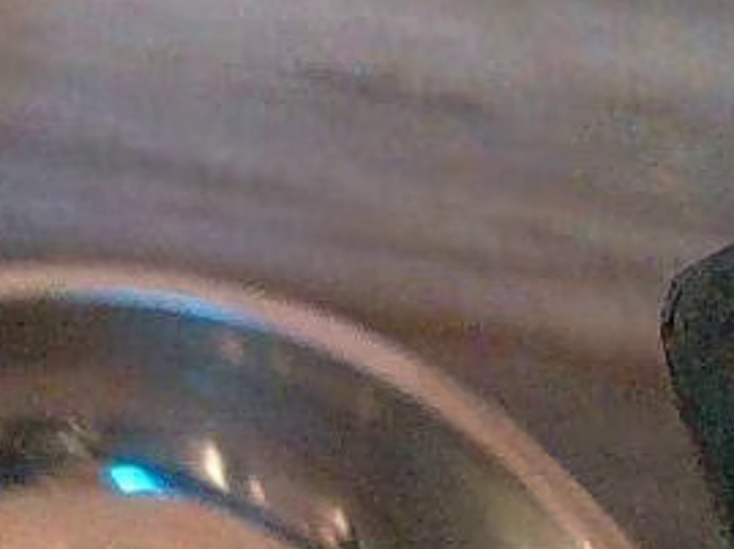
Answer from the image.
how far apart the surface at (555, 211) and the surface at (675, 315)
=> approximately 11.3cm
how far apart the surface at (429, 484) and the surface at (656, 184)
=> approximately 10.7cm
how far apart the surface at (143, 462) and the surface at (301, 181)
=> approximately 7.9cm
